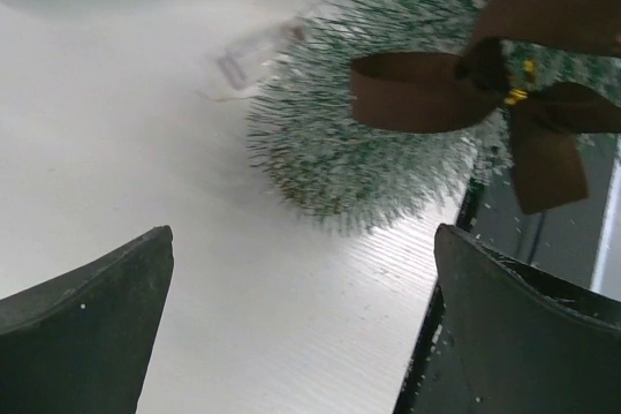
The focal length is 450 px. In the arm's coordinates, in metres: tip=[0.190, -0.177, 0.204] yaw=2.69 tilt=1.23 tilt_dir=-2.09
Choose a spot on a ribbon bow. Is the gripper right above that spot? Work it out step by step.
Ribbon bow: at (574, 8)
Spot straight below the gripper: (256, 294)
Gap right in the image: about 0.051 m
Gap up in the image: about 0.038 m
Image right, in the arm's axes = (cos(yaw), sin(yaw)) = (cos(2.69), sin(2.69)) = (-0.900, 0.436)
Image up, in the arm's axes = (-sin(yaw), cos(yaw)) = (-0.436, -0.900)
Move = gap right * image right + gap up * image up = 0.051 * (-0.900, 0.436) + 0.038 * (-0.436, -0.900) = (-0.062, -0.012) m
New position = tip + move = (0.190, -0.177) + (-0.062, -0.012) = (0.128, -0.189) m
Distance to move = sqrt((-0.062)^2 + (-0.012)^2) = 0.063 m
Lined up (within 0.02 m)? 0.063 >= 0.02, so no
